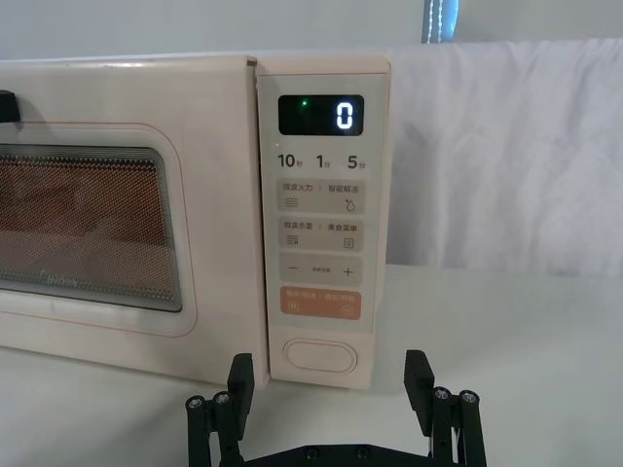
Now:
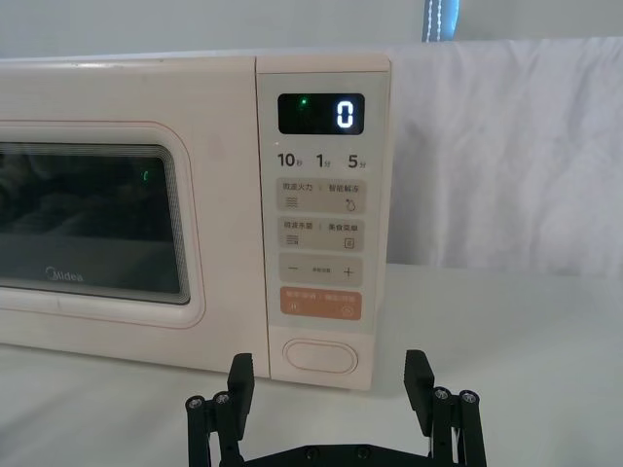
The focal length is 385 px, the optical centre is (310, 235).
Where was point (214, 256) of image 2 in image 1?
[215, 256]
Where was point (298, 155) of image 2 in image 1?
[298, 155]
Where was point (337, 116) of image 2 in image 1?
[337, 117]
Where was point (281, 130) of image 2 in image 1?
[282, 131]
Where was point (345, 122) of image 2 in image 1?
[344, 123]
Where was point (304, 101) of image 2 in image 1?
[304, 103]
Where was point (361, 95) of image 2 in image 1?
[361, 97]
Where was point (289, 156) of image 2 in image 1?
[289, 156]
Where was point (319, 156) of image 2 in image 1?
[319, 156]
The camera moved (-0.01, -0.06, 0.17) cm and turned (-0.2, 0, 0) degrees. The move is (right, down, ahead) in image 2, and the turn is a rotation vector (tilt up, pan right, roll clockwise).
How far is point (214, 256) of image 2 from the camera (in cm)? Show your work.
Same point in image 1: (215, 256)
Lens distortion: small
With the camera's turn undone = (215, 256) rotated by (0.2, 0, 0) degrees = (215, 255)
Shift in x = 215 − 214 = 1 px, too small to triangulate
Depth by eye ≈ 27.9 cm
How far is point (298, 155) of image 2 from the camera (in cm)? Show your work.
Same point in image 1: (298, 155)
Lens distortion: small
With the camera's turn undone = (298, 155) rotated by (0.2, 0, 0) degrees = (298, 154)
Shift in y = 154 − 155 = -1 px, too small to triangulate
Depth by eye ≈ 24.2 cm
